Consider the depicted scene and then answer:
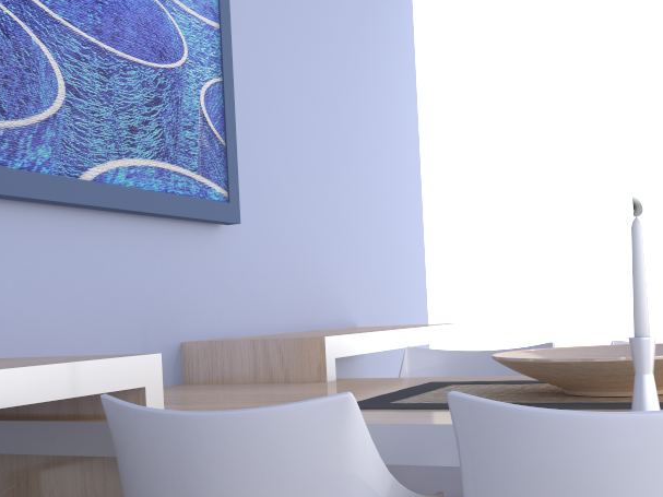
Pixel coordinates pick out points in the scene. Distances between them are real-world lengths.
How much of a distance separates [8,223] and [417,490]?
129cm

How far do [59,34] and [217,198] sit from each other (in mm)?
760

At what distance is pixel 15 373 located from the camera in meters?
1.53

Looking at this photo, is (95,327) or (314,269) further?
(314,269)

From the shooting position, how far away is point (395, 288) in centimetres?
439

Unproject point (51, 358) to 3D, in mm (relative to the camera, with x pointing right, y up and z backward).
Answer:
(-551, -217, -1879)

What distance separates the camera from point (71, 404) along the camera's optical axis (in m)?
1.92

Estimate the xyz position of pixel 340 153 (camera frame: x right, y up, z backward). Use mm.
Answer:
(34, 379, -3929)

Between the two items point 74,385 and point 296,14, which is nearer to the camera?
point 74,385

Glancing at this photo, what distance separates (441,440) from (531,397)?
1.36ft

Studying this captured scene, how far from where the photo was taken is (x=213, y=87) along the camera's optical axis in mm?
2930

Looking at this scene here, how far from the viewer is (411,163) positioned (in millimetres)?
4694

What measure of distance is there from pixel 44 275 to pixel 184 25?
0.91 metres

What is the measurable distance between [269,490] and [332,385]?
1.12 m

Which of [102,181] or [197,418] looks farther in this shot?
[102,181]

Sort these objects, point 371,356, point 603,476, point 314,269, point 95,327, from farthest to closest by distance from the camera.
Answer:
1. point 371,356
2. point 314,269
3. point 95,327
4. point 603,476

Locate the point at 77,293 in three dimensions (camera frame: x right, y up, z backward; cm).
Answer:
(-63, -11, -238)

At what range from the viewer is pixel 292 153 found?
11.6 ft

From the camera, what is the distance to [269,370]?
266 centimetres

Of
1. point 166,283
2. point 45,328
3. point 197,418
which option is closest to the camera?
point 197,418

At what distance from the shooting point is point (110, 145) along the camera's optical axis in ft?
8.03

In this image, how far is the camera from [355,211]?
13.2 feet

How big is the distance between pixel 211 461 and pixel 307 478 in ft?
0.47
